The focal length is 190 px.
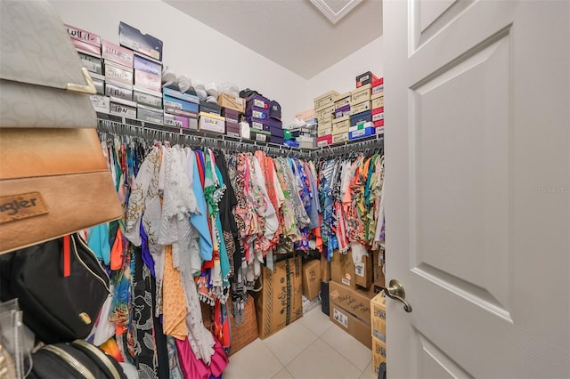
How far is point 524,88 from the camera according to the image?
0.37m

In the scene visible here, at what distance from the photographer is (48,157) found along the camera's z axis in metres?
0.33

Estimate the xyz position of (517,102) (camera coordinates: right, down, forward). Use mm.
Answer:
(469, -175, 381)

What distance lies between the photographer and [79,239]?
0.45 m

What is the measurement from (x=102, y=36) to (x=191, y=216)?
139 centimetres

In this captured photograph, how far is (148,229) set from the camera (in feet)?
3.43

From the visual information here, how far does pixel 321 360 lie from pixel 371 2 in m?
2.83

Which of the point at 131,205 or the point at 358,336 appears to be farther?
the point at 358,336

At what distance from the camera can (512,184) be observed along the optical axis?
1.29ft

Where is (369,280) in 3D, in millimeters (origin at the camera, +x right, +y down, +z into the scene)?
(746, 809, 1677)

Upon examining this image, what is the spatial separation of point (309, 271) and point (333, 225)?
1.93 ft

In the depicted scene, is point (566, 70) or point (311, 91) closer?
point (566, 70)

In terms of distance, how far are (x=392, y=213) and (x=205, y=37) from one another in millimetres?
2114

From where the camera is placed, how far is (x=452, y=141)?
0.50 metres

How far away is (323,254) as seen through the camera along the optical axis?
6.80 ft

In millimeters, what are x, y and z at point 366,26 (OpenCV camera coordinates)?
(751, -1507, 1745)

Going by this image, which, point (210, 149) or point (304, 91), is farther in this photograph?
point (304, 91)

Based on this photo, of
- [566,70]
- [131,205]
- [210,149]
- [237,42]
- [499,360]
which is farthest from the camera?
[237,42]

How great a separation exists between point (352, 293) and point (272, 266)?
0.75 m

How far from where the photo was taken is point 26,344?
1.08 feet

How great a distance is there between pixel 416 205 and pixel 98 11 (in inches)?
85.5

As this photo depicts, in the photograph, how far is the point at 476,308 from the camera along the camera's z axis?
1.51ft

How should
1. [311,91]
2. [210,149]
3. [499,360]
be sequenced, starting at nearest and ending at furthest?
[499,360], [210,149], [311,91]
